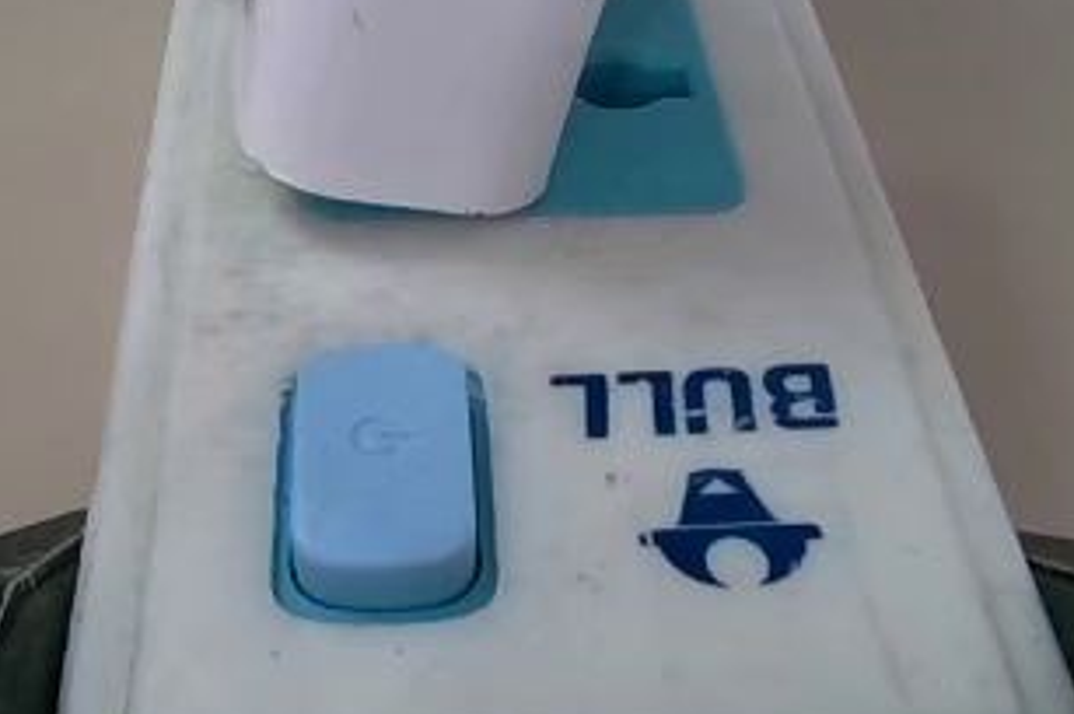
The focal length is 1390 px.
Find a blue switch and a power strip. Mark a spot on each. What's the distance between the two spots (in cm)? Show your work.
Blue switch: pixel (379, 460), depth ≈ 7.8 cm
Power strip: pixel (753, 673), depth ≈ 7.3 cm
Difference across the image ≈ 2.3 cm
Depth difference = 7.8 - 7.3 = 0.5 cm
Total distance = sqrt(difference across the image^2 + depth difference^2) = sqrt(2.3^2 + 0.5^2) = 2.4 cm
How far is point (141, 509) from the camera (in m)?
0.080
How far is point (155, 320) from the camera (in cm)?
9.0
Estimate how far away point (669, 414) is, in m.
0.085
